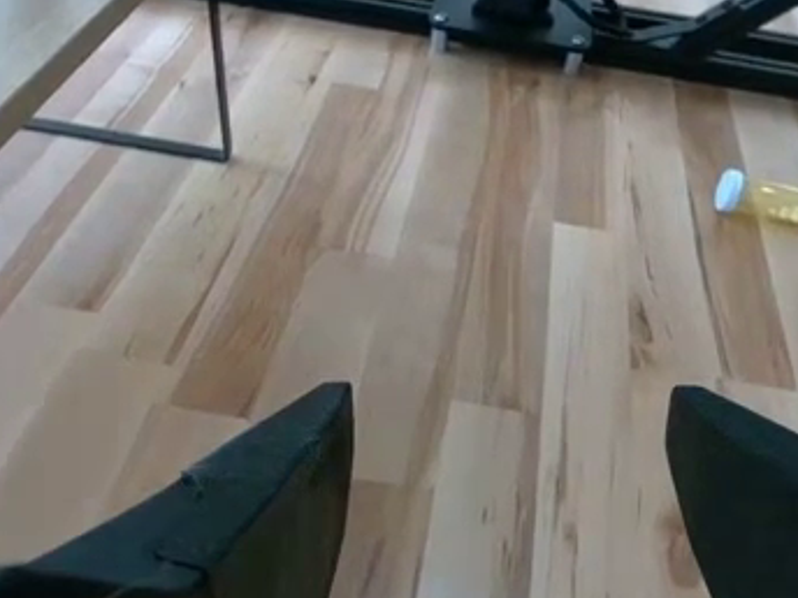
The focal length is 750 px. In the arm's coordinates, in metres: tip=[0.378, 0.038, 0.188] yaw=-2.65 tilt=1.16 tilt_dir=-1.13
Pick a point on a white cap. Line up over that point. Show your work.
White cap: at (734, 179)
Spot straight below the gripper: below the image
Gap right in the image ~ 0.184 m
Gap up in the image ~ 0.325 m
Image right, in the arm's axes = (cos(yaw), sin(yaw)) = (cos(-2.65), sin(-2.65)) = (-0.882, -0.472)
Image up, in the arm's axes = (-sin(yaw), cos(yaw)) = (0.472, -0.882)
Move = gap right * image right + gap up * image up = 0.184 * (-0.882, -0.472) + 0.325 * (0.472, -0.882) = (-0.009, -0.373) m
Target = tip + move = (0.378, 0.038) + (-0.009, -0.373) = (0.369, -0.335) m
Distance to move = sqrt((-0.009)**2 + (-0.373)**2) = 0.373 m
Lined up before moving (within 0.02 m)? 0.373 >= 0.02, so no
